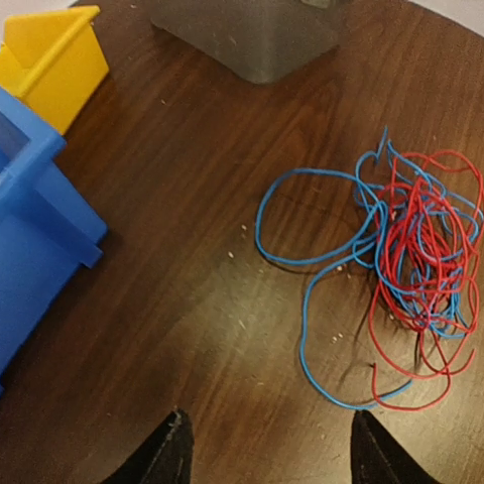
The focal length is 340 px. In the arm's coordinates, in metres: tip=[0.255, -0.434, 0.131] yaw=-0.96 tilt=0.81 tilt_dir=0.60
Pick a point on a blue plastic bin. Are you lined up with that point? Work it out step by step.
Blue plastic bin: pixel (15, 227)
Where the gripper would land if lowered vertically: (267, 405)
Gap right in the image: about -0.138 m
Gap up in the image: about 0.081 m
Image right, in the arm's axes = (cos(yaw), sin(yaw)) = (cos(-0.96), sin(-0.96)) = (0.574, -0.819)
Image up, in the arm's axes = (-sin(yaw), cos(yaw)) = (0.819, 0.574)
Move = gap right * image right + gap up * image up = -0.138 * (0.574, -0.819) + 0.081 * (0.819, 0.574) = (-0.013, 0.160) m
New position = tip + move = (0.255, -0.434) + (-0.013, 0.160) = (0.242, -0.274) m
Distance to move = sqrt((-0.013)^2 + 0.160^2) = 0.161 m
Lined up (within 0.02 m)? 0.161 >= 0.02, so no
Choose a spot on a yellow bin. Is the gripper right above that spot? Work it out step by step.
Yellow bin: pixel (49, 63)
Where the gripper would land if lowered vertically: (267, 405)
Gap right in the image: about -0.180 m
Gap up in the image: about 0.232 m
Image right, in the arm's axes = (cos(yaw), sin(yaw)) = (cos(-0.96), sin(-0.96)) = (0.574, -0.819)
Image up, in the arm's axes = (-sin(yaw), cos(yaw)) = (0.819, 0.574)
Move = gap right * image right + gap up * image up = -0.180 * (0.574, -0.819) + 0.232 * (0.819, 0.574) = (0.087, 0.281) m
New position = tip + move = (0.255, -0.434) + (0.087, 0.281) = (0.342, -0.153) m
Distance to move = sqrt(0.087^2 + 0.281^2) = 0.294 m
Lined up (within 0.02 m)? 0.294 >= 0.02, so no
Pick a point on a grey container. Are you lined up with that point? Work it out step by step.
Grey container: pixel (264, 39)
Where the gripper would land if lowered vertically: (267, 405)
Gap right in the image: about -0.006 m
Gap up in the image: about 0.258 m
Image right, in the arm's axes = (cos(yaw), sin(yaw)) = (cos(-0.96), sin(-0.96)) = (0.574, -0.819)
Image up, in the arm's axes = (-sin(yaw), cos(yaw)) = (0.819, 0.574)
Move = gap right * image right + gap up * image up = -0.006 * (0.574, -0.819) + 0.258 * (0.819, 0.574) = (0.208, 0.153) m
New position = tip + move = (0.255, -0.434) + (0.208, 0.153) = (0.463, -0.281) m
Distance to move = sqrt(0.208^2 + 0.153^2) = 0.258 m
Lined up (within 0.02 m)? 0.258 >= 0.02, so no
